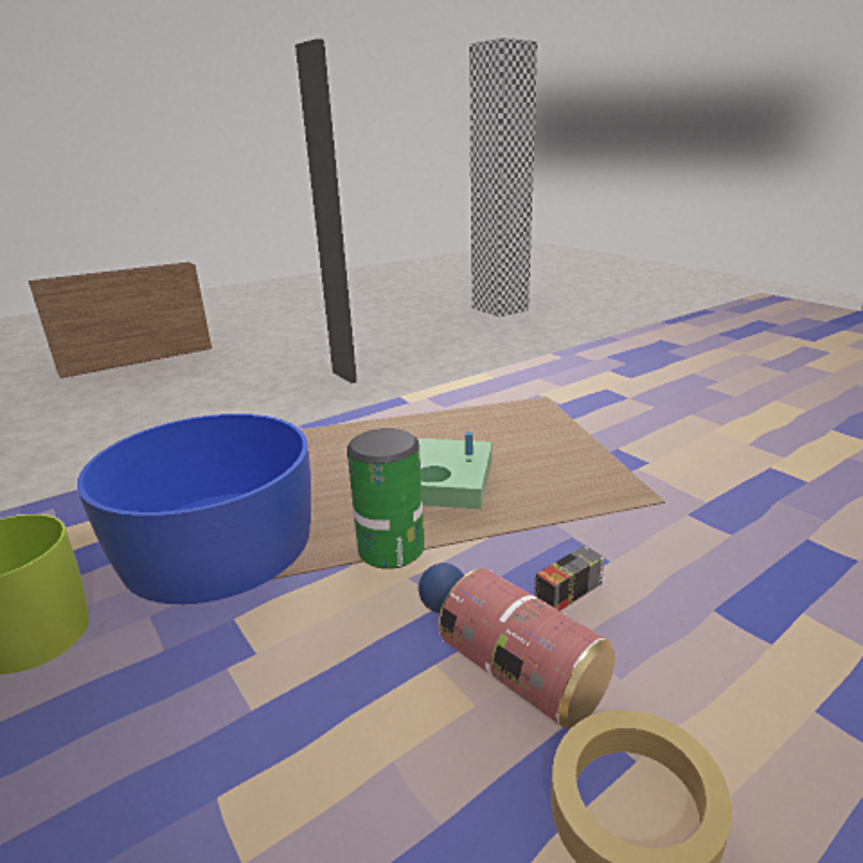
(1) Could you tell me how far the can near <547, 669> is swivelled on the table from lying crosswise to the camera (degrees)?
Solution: 47°.
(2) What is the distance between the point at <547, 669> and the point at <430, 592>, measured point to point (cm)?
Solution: 13.7 cm.
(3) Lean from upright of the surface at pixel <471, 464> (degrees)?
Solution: 90°.
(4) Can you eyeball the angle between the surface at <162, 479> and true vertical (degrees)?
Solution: 6°.
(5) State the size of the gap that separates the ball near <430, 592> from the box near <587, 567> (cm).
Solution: 5.9 cm.
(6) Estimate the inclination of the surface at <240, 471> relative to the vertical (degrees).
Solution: 8°.
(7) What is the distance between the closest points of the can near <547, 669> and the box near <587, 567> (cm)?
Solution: 3.5 cm.
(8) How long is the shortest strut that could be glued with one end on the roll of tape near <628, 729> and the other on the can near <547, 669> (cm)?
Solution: 0.5 cm.
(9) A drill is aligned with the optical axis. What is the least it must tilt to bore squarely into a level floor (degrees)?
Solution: 64°.
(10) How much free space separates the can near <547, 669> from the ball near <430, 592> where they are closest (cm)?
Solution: 1.6 cm.
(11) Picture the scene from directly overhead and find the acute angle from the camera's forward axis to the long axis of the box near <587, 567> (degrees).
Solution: 55°.
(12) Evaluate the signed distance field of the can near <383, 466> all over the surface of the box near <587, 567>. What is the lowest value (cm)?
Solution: 12.1 cm.
